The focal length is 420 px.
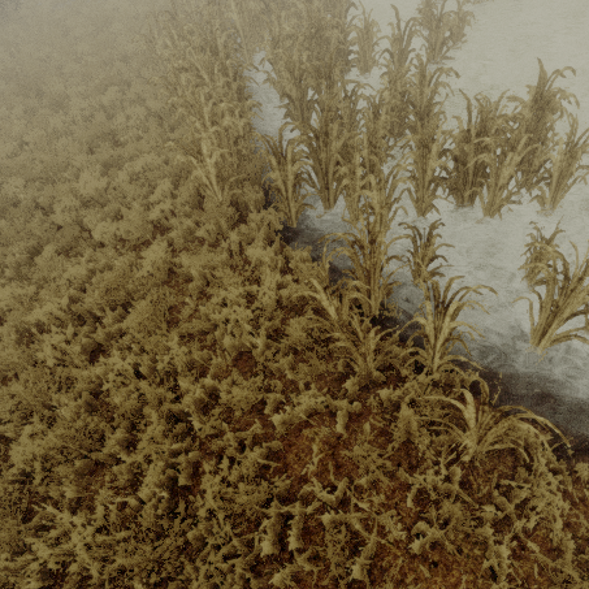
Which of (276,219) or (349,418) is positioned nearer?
(349,418)

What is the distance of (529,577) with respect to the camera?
12.5ft

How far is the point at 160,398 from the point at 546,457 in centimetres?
446

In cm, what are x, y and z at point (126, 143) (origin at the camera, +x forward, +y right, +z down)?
(968, -391, -353)

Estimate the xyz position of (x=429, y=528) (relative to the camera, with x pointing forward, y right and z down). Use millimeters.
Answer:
(3879, 1245, 2144)

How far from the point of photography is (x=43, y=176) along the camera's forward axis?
30.8 feet

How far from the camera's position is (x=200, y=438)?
5.30 metres

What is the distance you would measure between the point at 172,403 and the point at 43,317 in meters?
2.61

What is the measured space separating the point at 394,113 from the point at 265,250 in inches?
127

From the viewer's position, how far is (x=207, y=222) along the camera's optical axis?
705 cm

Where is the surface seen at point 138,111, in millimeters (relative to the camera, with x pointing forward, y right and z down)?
(9753, -3680, -4341)

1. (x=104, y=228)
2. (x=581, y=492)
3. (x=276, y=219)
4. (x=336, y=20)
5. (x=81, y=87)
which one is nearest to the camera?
(x=581, y=492)

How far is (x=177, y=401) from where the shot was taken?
5455 millimetres

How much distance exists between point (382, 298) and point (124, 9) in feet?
50.2

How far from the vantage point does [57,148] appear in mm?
9919

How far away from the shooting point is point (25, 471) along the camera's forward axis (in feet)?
18.3

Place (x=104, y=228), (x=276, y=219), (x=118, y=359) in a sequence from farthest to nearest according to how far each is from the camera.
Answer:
(x=104, y=228) → (x=276, y=219) → (x=118, y=359)

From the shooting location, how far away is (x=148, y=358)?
18.7 ft

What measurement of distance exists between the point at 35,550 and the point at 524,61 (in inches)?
494

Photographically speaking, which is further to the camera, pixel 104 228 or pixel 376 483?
pixel 104 228

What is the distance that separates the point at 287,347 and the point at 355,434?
1.46 m

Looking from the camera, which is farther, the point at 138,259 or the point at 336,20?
the point at 336,20

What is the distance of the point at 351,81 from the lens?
23.7ft
